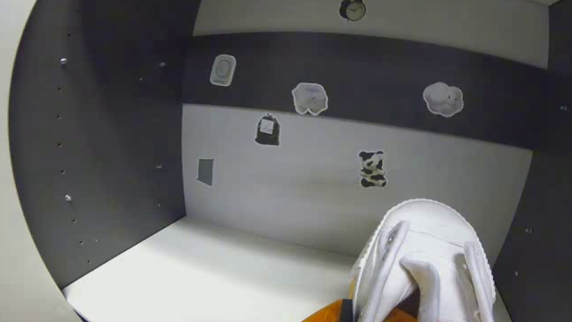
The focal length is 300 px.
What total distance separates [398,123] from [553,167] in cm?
19.2

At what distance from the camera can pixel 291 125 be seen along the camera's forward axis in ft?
1.194

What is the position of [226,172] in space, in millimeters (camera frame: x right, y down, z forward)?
(-89, 19, 418)

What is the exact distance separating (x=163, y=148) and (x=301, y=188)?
0.709ft

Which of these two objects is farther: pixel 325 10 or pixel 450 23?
pixel 325 10

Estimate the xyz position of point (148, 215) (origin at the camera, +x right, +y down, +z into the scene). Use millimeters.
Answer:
(-209, 87, 383)

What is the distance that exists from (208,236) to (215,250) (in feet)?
0.141

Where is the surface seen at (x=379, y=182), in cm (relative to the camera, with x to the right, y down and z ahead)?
(11.5, 3.0, 33.8)

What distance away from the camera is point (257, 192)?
0.406m

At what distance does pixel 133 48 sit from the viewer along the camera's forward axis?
292mm

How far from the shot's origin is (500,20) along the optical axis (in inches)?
9.22

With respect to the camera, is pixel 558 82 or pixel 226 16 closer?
pixel 558 82

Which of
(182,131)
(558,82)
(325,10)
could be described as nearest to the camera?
(558,82)

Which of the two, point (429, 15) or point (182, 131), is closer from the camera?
point (429, 15)

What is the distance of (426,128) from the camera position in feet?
0.994

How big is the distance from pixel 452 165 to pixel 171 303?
37.1cm

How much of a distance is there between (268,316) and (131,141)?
28.5 cm

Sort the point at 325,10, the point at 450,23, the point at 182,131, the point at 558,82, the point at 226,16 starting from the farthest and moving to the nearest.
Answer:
the point at 182,131
the point at 226,16
the point at 325,10
the point at 450,23
the point at 558,82

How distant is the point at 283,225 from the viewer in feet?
1.323

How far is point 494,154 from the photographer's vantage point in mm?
275

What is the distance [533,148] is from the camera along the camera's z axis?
0.818 feet

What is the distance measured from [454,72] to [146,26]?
1.273 ft

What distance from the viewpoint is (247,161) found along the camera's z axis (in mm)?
400
